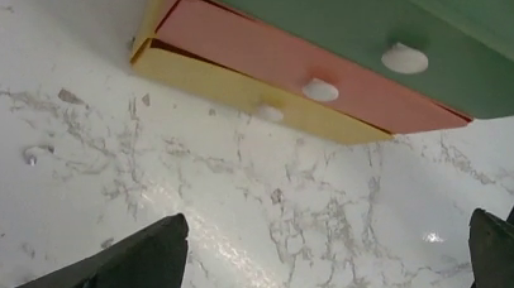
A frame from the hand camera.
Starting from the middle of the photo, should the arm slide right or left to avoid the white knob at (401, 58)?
left
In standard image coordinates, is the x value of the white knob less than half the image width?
no
